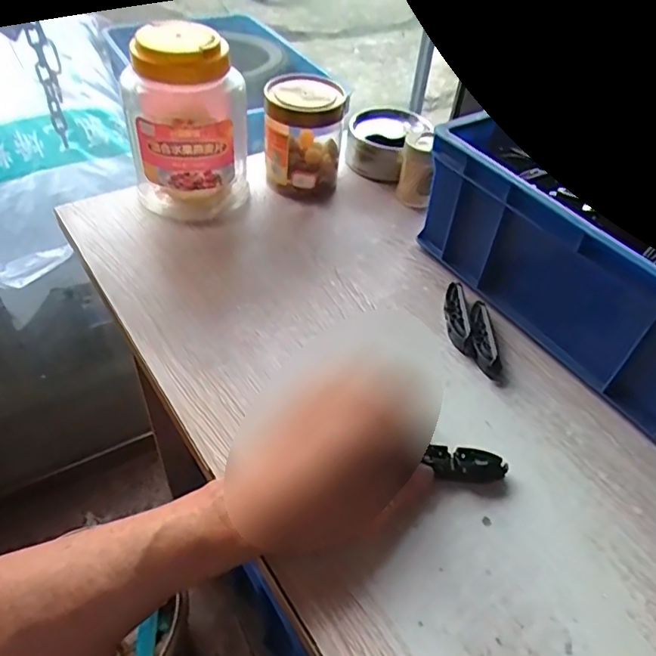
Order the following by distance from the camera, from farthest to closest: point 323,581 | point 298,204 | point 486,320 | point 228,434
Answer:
1. point 298,204
2. point 486,320
3. point 228,434
4. point 323,581

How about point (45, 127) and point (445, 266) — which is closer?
point (445, 266)

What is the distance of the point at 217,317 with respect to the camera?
19.23 inches

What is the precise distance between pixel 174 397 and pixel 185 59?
0.957 ft

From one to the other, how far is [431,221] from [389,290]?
0.289 ft

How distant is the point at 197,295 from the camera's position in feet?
1.649

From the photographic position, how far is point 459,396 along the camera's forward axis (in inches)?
17.38

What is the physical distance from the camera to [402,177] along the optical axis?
24.24 inches

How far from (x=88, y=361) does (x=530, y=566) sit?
0.998m

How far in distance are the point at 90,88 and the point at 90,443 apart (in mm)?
892

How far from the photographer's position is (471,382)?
453mm

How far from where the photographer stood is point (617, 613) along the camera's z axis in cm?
33.3

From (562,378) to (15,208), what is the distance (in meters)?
0.983

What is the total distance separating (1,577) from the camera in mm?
291

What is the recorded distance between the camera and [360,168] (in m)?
0.660

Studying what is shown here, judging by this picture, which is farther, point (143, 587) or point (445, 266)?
point (445, 266)

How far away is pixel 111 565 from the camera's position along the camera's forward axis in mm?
297

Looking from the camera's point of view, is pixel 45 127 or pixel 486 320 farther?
pixel 45 127

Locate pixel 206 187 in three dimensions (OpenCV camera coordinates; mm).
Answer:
(-124, -144, 550)

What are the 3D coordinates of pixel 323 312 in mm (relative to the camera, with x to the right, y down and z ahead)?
(-4, -14, 501)

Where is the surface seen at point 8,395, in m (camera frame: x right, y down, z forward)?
(-0.607, 0.129, 1.026)

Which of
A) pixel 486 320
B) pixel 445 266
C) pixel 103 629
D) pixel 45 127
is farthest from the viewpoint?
pixel 45 127

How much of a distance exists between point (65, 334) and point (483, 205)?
83.6 centimetres
